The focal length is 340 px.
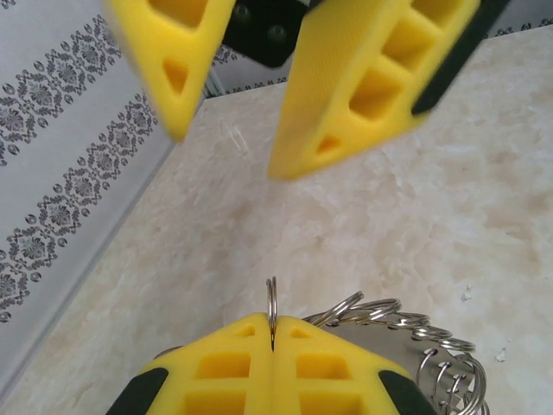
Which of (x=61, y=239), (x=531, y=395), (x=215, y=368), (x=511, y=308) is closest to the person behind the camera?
(x=215, y=368)

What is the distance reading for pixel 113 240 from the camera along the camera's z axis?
1.762 ft

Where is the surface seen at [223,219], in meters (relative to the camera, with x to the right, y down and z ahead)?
(-0.065, 0.012, 0.471)

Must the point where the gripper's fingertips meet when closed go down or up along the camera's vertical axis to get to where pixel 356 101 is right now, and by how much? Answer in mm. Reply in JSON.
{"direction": "up", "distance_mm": 61}

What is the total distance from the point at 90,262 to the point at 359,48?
572 mm

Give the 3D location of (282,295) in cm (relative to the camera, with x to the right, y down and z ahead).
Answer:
(1.3, 8.8, 35.5)

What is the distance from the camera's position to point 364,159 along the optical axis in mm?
443

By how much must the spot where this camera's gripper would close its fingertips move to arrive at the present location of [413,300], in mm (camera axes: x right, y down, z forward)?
(126, 46, 206)

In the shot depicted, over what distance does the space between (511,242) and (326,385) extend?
315 millimetres

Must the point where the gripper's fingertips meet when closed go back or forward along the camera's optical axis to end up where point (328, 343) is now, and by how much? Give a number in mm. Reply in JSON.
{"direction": "back", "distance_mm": 19}

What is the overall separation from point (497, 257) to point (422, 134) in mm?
193

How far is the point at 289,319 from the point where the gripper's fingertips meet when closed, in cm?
0.9

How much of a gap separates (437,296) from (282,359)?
0.270 m

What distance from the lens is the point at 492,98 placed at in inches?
16.86

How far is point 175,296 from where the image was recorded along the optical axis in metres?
0.409

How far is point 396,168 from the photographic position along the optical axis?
412 mm

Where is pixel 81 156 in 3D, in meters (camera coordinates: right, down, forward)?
(-0.304, -0.086, 0.543)

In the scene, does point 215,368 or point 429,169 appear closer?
point 215,368

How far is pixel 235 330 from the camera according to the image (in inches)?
3.21

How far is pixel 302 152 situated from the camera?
0.256 ft

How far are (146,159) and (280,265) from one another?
1.335 feet

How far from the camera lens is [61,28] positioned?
52.1 cm

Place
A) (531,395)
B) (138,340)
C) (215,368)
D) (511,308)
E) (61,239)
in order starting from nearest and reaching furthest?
(215,368), (531,395), (511,308), (138,340), (61,239)

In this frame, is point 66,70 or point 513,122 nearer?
point 513,122

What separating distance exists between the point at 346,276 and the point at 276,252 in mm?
90

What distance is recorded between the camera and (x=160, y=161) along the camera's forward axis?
0.670 metres

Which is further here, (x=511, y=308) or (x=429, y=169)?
(x=429, y=169)
